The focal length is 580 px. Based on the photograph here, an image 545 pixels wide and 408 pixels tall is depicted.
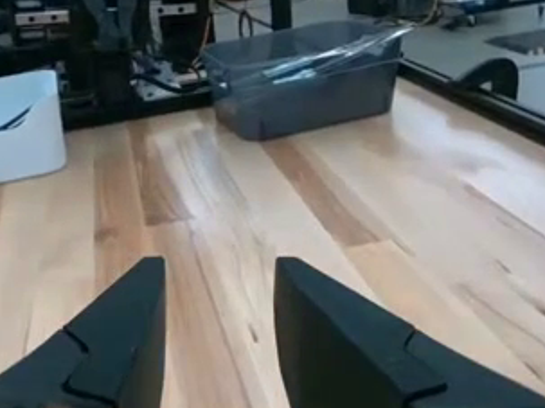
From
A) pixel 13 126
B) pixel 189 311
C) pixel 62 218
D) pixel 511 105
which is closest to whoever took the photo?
pixel 189 311

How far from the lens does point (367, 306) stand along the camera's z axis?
0.290 ft

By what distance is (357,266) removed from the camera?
15.95 inches

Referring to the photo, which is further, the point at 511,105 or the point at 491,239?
the point at 511,105

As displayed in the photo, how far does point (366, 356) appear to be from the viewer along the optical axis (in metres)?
0.072

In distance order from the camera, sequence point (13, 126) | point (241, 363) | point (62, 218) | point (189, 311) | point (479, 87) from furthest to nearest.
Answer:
1. point (479, 87)
2. point (13, 126)
3. point (62, 218)
4. point (189, 311)
5. point (241, 363)

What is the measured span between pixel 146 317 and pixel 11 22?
0.508m

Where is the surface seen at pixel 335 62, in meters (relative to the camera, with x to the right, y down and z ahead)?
(0.064, -0.152, 0.636)

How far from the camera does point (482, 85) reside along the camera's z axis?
0.685 m

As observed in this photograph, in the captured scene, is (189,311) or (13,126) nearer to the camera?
(189,311)

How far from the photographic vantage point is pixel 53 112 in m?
0.558

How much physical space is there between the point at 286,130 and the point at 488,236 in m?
0.259

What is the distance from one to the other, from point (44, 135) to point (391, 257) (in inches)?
13.89

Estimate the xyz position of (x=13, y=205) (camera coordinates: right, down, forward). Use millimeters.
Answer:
(-236, 2, 504)

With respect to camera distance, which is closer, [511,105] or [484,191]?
[484,191]

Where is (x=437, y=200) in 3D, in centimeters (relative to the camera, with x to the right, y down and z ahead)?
(12.5, -0.4, 48.3)

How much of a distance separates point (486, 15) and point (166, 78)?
4.123m

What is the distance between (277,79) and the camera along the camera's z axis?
616 millimetres

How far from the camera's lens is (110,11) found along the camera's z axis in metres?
0.494

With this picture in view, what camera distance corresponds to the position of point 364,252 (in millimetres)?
420

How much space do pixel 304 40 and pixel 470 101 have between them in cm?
21.0

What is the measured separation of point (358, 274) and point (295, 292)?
310 millimetres

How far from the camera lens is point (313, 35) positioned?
737 millimetres
